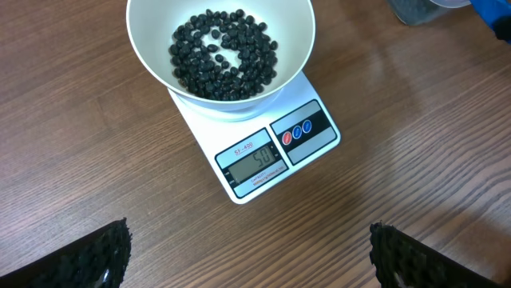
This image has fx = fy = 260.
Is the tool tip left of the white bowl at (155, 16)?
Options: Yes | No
No

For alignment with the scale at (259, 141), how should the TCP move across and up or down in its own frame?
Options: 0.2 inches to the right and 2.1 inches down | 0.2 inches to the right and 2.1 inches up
0.2 inches to the right and 2.1 inches down

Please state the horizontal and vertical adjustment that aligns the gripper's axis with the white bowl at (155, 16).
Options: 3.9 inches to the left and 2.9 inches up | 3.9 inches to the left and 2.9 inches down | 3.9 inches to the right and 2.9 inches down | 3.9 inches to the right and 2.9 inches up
3.9 inches to the left and 2.9 inches up

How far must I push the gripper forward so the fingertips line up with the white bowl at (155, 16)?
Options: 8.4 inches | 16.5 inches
8.4 inches

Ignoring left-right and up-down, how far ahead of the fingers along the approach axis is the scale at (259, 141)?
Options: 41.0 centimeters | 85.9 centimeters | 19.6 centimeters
19.6 centimeters

